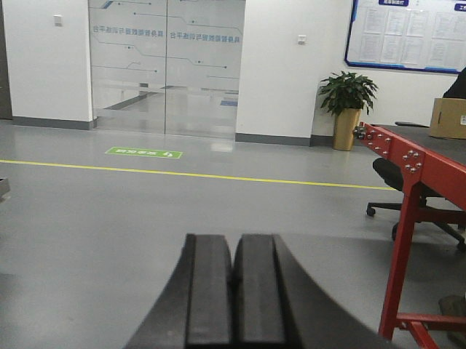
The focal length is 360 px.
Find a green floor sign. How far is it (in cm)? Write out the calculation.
Pixel: (143, 153)
Endpoints: (108, 150), (181, 155)
Size in the image = √((181 - 108)² + (155 - 150)²) = 73 px
True size ≈ 77.7 cm
Distance from the camera = focal length · true size / size in the image = 360 · 77.7 / 73 = 383.2 cm
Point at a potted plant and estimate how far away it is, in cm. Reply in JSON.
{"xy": [347, 98], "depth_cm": 435.3}
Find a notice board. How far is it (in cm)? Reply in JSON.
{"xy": [408, 33], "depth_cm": 447.1}
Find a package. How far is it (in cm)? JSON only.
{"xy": [449, 118], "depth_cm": 142.6}
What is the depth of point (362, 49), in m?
4.54
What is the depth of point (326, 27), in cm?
432.0
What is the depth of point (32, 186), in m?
2.70
